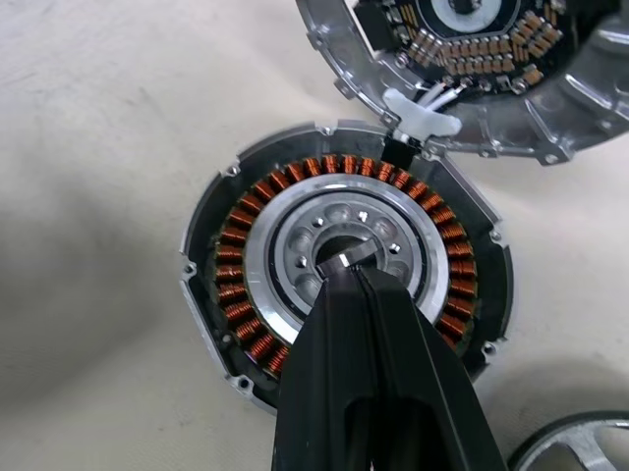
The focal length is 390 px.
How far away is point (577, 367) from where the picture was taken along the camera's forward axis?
0.415 feet

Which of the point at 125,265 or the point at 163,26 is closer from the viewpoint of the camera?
the point at 125,265

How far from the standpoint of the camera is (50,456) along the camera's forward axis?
110 millimetres

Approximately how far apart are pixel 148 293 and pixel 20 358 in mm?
42

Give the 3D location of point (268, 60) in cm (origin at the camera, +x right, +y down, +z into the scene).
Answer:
(-2.0, -8.3, 18.3)

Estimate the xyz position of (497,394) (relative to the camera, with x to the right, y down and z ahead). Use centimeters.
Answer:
(5.9, 5.0, 12.2)

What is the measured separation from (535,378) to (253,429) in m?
0.09

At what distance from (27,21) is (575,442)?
0.28m

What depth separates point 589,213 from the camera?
15.3cm

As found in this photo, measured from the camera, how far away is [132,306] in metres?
0.13

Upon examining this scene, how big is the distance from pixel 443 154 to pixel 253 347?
8.3cm

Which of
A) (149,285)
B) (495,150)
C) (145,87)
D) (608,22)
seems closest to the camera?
(608,22)

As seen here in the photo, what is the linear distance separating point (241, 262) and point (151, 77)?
11.2 centimetres

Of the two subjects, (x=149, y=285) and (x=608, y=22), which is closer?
(x=608, y=22)

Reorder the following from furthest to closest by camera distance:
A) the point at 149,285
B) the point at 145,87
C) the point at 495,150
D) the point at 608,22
the point at 145,87, the point at 149,285, the point at 495,150, the point at 608,22

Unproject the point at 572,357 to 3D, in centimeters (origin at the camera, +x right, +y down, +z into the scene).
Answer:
(8.6, 4.0, 12.8)

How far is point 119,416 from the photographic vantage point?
115mm

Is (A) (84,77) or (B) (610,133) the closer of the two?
(B) (610,133)

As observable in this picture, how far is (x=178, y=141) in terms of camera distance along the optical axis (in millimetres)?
160

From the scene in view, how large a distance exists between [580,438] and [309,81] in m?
0.16

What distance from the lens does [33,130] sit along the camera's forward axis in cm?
15.9

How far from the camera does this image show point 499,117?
103mm

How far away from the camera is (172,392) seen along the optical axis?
4.67 inches
